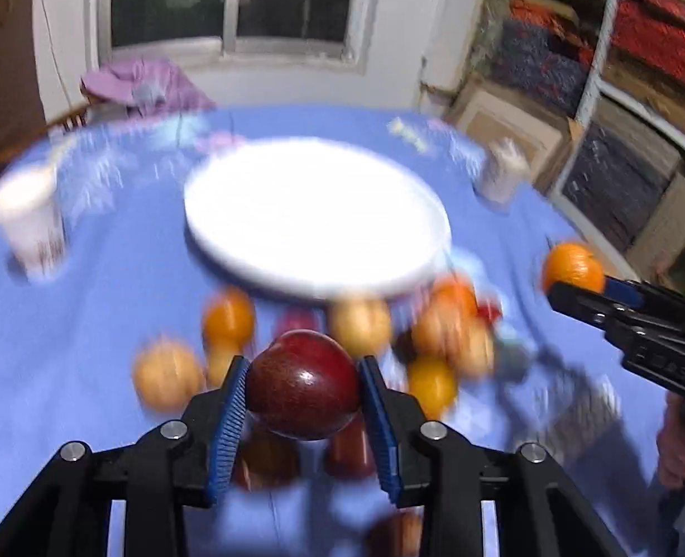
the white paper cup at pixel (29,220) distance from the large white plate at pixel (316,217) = 10.9 in
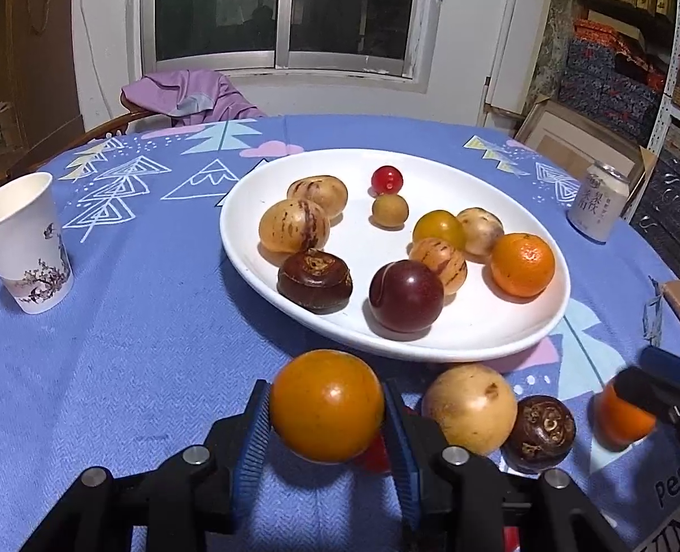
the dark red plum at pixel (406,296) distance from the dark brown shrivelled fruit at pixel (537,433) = 3.8 in
